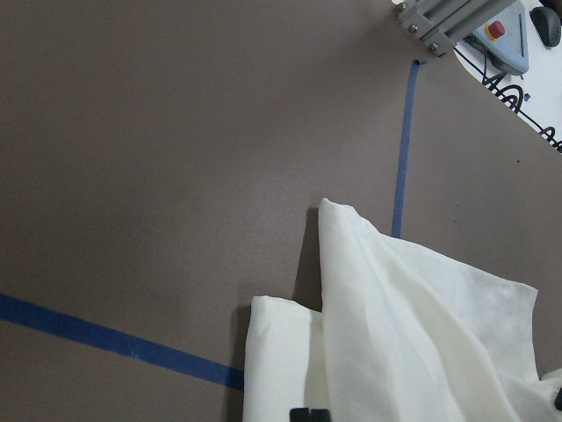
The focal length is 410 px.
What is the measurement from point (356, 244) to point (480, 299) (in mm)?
158

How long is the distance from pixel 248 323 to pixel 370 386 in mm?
82

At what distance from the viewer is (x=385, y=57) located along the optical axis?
1.320 feet

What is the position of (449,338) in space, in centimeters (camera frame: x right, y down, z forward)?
(13.0, 9.6, 31.6)

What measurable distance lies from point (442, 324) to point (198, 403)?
197mm

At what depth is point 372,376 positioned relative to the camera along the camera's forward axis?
245mm

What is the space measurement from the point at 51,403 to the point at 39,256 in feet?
0.218

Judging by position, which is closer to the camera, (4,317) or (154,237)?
(4,317)

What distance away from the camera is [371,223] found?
322mm

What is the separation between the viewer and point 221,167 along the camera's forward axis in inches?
10.33

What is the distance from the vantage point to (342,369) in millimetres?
245

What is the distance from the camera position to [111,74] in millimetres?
241

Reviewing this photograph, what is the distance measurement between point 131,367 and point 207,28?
0.227 metres

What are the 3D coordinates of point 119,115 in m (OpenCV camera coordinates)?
(-0.093, -0.056, 0.236)

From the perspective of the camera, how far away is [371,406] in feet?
0.786

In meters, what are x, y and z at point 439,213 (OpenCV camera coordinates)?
(0.145, 0.000, 0.374)

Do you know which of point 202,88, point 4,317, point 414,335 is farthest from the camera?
point 414,335

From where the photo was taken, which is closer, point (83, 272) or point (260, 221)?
point (83, 272)

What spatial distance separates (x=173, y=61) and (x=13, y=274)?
15.9 cm

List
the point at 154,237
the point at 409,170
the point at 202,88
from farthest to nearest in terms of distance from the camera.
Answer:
the point at 409,170
the point at 202,88
the point at 154,237

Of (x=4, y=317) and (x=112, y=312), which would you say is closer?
(x=4, y=317)

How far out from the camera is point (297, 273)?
27.0 cm

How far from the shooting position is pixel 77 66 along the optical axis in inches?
9.11
